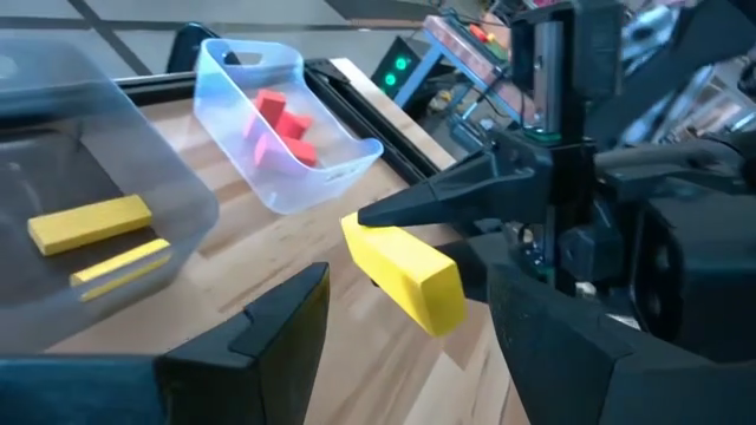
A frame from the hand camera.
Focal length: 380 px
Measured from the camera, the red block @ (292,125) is 46.4cm away.
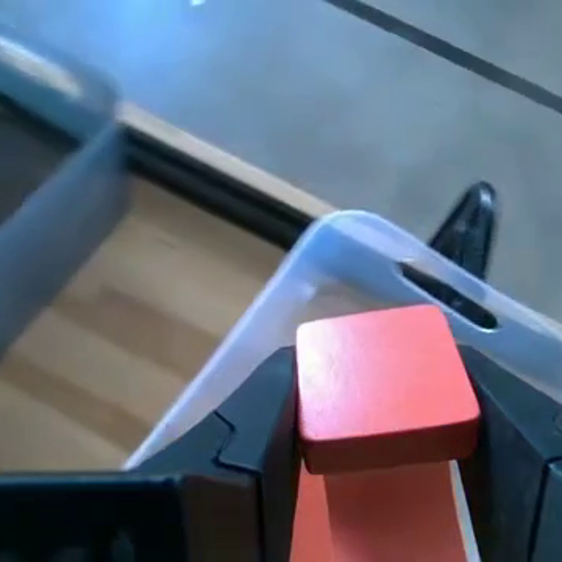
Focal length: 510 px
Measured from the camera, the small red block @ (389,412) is 8.5cm away.
